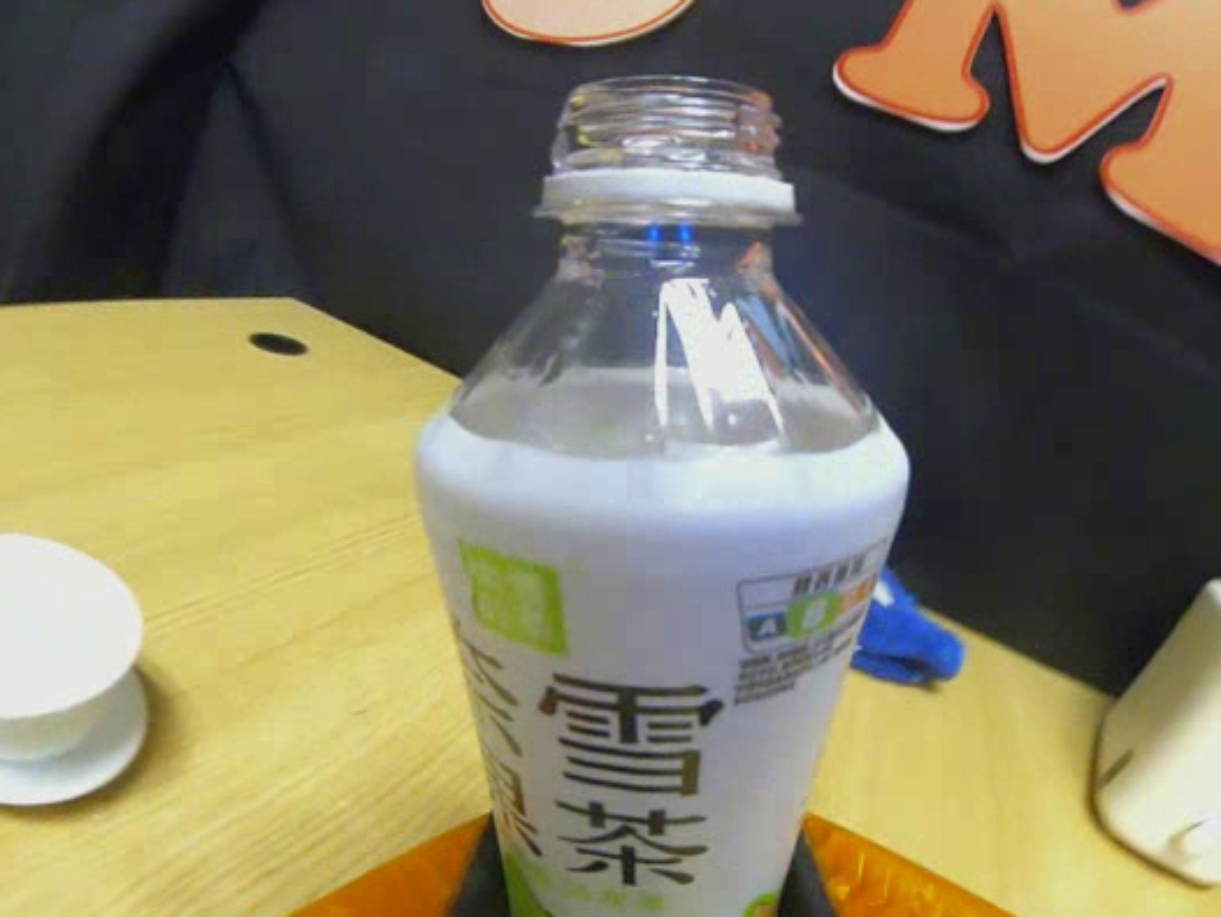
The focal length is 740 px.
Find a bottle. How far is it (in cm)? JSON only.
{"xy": [662, 460], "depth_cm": 6.5}
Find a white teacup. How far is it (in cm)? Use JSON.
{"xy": [3, 623], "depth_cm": 13.6}
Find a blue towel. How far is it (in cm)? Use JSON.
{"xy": [911, 651], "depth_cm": 42.4}
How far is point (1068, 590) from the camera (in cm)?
47.9
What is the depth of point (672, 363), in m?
0.072
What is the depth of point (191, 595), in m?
0.264
